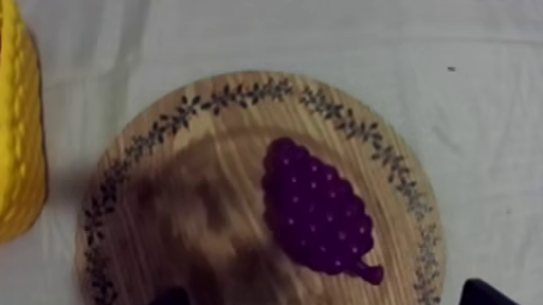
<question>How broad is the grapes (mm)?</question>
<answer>Looks like 84 millimeters.</answer>
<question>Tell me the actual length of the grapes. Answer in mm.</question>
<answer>Roughly 148 millimeters at its longest.</answer>
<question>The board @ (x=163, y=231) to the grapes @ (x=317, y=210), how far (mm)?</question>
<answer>About 141 millimeters, straight-line.</answer>
